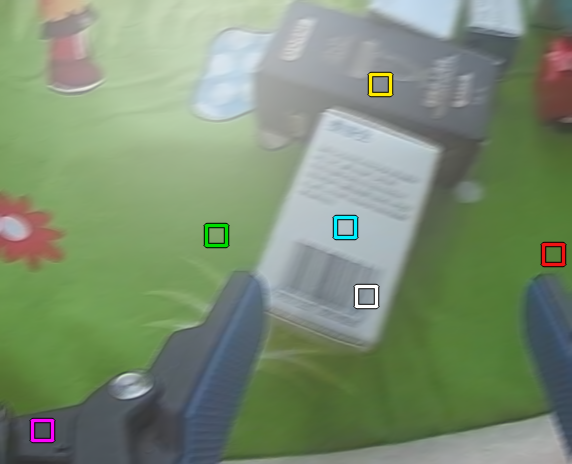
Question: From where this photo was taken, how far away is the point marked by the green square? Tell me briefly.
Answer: 20.3 centimetres, roughly.

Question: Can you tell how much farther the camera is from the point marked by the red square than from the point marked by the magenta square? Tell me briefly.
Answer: That's about 11.5 centimetres.

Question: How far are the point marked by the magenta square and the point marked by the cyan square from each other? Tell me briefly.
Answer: The distance is about 10.6 centimetres.

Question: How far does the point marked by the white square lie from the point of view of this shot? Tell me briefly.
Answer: Close to 15.4 centimetres.

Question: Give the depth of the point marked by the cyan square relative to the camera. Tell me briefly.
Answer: I'd say 16.1 centimetres.

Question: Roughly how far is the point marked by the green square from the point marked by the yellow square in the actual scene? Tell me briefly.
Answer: I'd say 8.2 centimetres.

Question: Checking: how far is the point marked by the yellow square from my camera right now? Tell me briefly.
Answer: 17.5 centimetres, roughly.

